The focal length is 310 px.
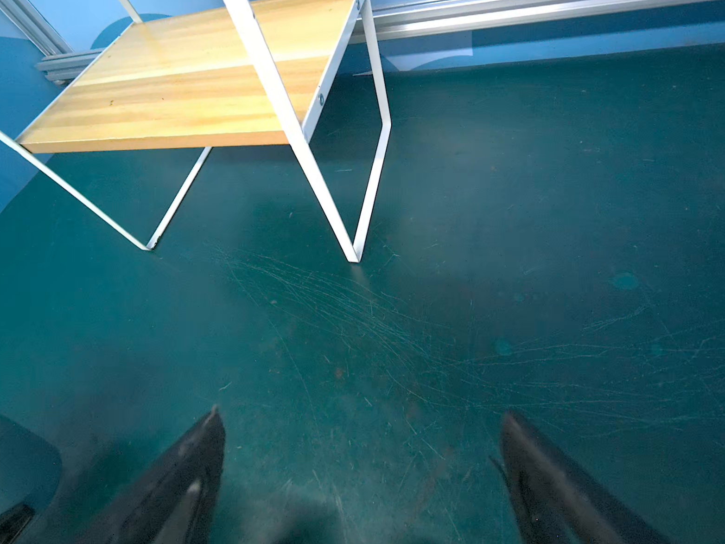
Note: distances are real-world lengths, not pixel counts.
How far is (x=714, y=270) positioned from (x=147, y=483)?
0.392 m

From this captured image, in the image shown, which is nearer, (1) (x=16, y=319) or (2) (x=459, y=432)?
(2) (x=459, y=432)

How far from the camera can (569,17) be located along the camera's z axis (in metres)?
0.387

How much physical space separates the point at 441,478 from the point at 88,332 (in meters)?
0.409

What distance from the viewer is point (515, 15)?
36.9 centimetres

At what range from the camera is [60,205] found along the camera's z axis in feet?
1.635

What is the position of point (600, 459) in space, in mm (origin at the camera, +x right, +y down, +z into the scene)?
(164, 120, 223)

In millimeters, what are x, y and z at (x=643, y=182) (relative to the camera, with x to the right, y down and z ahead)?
(277, -82, 311)

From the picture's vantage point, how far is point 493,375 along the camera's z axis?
0.260 metres

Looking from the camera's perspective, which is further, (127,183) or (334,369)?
(127,183)

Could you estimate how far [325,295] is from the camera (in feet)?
1.067

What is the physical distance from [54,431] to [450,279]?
0.421 meters

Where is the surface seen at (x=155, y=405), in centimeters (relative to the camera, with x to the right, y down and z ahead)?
(-20.4, 12.1, 30.5)

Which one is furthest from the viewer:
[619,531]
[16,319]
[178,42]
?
[16,319]

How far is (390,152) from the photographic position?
403mm

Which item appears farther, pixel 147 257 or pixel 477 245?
pixel 147 257

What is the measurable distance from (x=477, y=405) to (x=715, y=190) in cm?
29.3

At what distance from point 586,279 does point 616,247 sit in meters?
0.044

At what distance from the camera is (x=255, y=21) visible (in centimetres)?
14.6

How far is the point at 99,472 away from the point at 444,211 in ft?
1.340

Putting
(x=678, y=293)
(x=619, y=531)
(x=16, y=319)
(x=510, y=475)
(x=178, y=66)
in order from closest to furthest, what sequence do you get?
(x=619, y=531) → (x=510, y=475) → (x=678, y=293) → (x=178, y=66) → (x=16, y=319)

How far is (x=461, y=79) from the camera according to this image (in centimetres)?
44.4

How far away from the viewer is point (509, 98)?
40.6 cm
